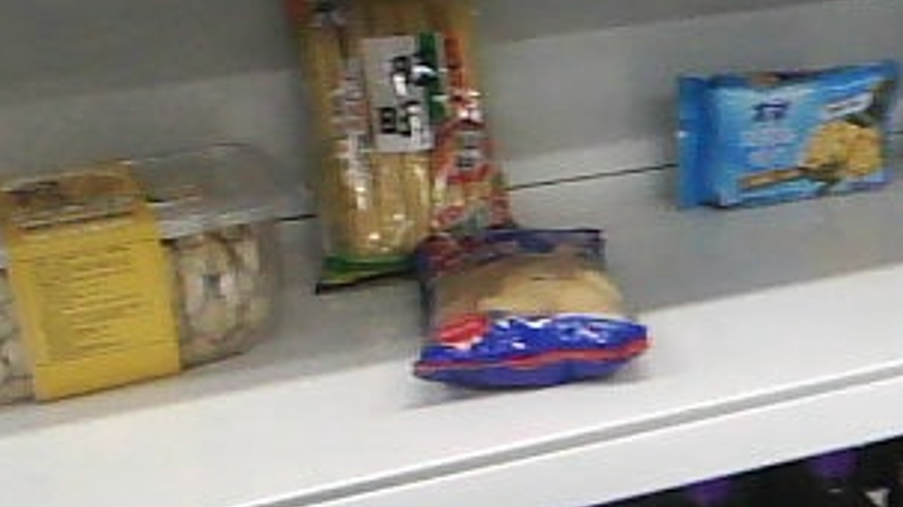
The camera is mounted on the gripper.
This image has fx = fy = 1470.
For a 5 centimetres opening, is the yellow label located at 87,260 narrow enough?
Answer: No.
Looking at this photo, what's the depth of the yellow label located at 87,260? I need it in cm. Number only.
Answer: 73.2
